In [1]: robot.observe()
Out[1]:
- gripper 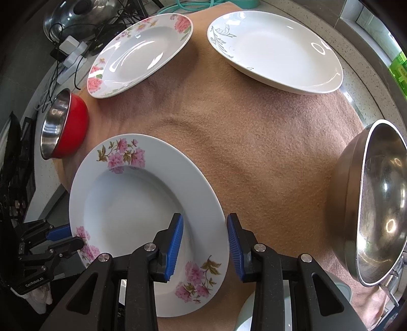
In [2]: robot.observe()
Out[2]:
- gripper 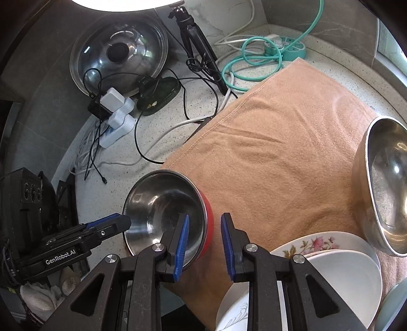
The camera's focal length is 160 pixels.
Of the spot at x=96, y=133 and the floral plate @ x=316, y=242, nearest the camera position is the floral plate @ x=316, y=242.
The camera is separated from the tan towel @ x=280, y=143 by 18.1 centimetres.
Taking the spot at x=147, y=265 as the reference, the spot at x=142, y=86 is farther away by 31.1 centimetres.
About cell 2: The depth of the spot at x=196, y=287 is 16.3 centimetres.
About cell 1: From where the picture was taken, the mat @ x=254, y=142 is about 14.1 centimetres away.
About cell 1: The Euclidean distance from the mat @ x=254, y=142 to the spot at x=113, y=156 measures 14.0 centimetres.
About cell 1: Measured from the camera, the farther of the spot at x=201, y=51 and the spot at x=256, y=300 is the spot at x=201, y=51.
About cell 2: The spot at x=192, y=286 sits 16.5 centimetres from the camera.
